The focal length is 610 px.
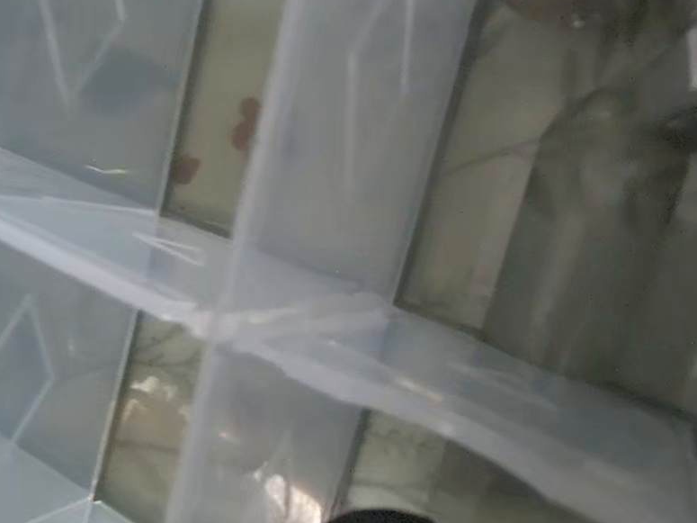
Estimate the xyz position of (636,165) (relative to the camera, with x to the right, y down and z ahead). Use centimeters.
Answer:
(5.2, -1.6, 10.7)

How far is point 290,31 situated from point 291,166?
15 mm

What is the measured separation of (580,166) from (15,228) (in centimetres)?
9.4

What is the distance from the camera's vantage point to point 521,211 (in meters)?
0.115

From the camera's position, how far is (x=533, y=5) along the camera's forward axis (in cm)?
10.5

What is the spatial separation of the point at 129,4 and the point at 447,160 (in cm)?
7.1

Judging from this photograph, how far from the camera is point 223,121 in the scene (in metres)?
0.148

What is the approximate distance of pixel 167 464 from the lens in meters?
0.153

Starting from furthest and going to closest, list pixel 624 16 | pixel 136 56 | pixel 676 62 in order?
pixel 136 56 → pixel 624 16 → pixel 676 62

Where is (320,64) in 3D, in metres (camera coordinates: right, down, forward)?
(-0.003, -0.023, 0.078)

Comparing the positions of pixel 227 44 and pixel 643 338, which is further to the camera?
pixel 227 44

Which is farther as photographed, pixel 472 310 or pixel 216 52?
pixel 216 52

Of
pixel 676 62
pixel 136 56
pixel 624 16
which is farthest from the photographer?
pixel 136 56

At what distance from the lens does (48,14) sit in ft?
0.372

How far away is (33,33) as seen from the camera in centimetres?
11.2

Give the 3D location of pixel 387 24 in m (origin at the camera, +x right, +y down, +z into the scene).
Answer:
(0.006, -0.032, 0.091)

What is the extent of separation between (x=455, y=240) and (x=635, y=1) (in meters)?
0.049

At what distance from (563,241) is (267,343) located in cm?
6.4

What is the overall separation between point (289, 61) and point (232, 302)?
0.090 feet

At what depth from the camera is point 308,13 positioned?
2.84 inches

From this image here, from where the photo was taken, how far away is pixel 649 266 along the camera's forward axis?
105mm

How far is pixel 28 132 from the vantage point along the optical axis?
0.379 ft

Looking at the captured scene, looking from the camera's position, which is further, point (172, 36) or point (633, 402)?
point (172, 36)
